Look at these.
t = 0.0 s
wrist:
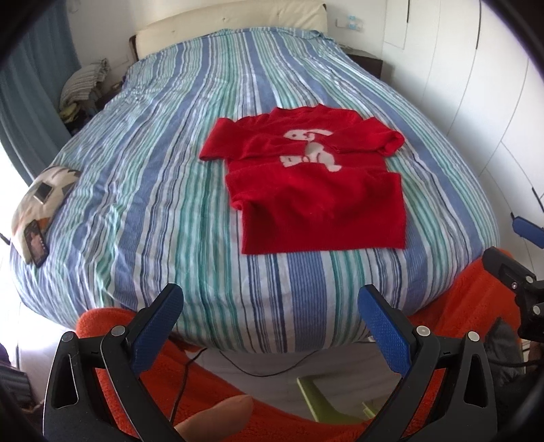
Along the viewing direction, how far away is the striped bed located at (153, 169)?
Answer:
42.0 cm
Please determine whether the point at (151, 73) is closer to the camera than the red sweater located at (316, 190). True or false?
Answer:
False
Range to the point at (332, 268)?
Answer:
27.2 cm
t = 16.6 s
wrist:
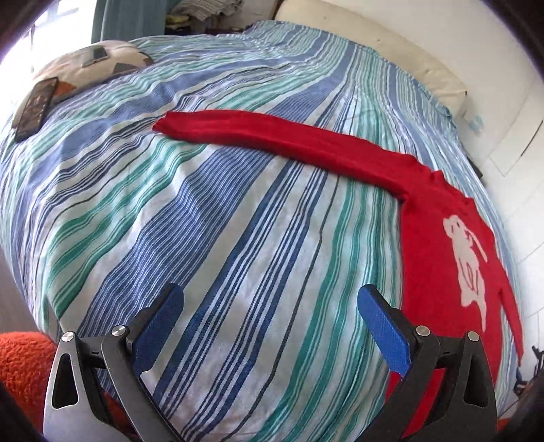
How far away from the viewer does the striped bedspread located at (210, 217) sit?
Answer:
15.0 cm
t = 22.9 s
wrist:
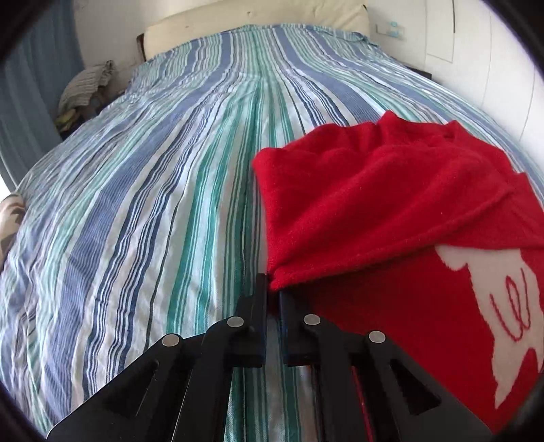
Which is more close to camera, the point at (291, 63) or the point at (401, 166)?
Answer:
The point at (401, 166)
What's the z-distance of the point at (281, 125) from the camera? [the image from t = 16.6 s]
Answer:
24.0 cm
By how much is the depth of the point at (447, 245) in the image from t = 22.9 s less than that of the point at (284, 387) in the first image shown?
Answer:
57.3 cm
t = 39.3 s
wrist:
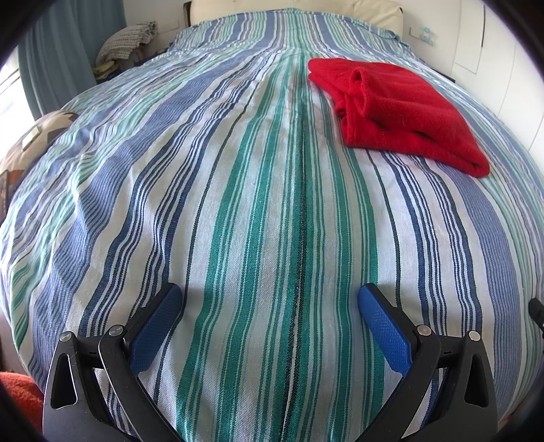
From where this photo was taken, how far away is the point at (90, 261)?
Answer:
9.5 cm
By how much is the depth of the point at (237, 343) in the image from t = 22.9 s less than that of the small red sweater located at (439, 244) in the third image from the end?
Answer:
13.4 cm
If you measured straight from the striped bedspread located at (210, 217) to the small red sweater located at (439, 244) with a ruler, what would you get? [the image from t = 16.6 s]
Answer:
27.1 cm
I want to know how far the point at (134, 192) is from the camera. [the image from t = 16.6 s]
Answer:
14.6 cm
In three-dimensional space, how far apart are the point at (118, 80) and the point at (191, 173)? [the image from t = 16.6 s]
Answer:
33.9 cm
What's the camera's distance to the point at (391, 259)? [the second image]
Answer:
17.7 cm
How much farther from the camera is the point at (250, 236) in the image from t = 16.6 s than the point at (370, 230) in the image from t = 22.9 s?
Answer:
3.3 cm
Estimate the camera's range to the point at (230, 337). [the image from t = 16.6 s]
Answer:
11.0 cm
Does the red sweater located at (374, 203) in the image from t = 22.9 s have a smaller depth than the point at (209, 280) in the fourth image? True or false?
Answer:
False
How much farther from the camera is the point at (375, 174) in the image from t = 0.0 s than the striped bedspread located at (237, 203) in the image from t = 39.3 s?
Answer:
23.8 cm
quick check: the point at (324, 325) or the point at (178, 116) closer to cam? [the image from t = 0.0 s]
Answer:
The point at (324, 325)
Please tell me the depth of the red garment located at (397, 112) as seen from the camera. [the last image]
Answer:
13.0 cm
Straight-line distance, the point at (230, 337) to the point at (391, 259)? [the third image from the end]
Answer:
16.0 cm
